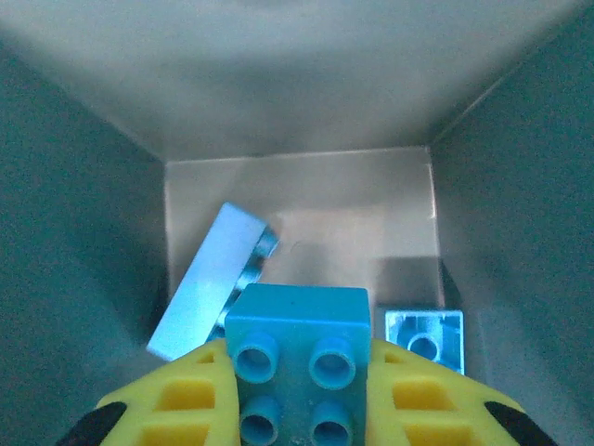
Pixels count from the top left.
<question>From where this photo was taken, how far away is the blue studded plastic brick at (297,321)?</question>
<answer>6.9 centimeters</answer>
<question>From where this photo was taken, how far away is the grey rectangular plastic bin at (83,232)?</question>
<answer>10.6 centimeters</answer>
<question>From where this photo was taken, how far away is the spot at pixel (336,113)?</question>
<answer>13.1 centimeters</answer>
